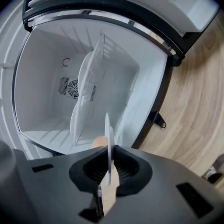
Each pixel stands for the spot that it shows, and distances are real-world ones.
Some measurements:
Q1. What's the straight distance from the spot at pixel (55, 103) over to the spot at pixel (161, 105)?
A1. 48.3 centimeters

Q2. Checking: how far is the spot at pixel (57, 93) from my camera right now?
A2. 29.4 centimeters

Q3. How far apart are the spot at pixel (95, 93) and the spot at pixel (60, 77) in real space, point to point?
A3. 20.9 centimeters

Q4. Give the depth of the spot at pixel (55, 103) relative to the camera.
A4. 30.6 centimeters

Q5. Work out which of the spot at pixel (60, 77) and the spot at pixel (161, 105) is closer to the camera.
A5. the spot at pixel (161, 105)

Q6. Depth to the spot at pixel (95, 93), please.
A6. 32.5 centimeters

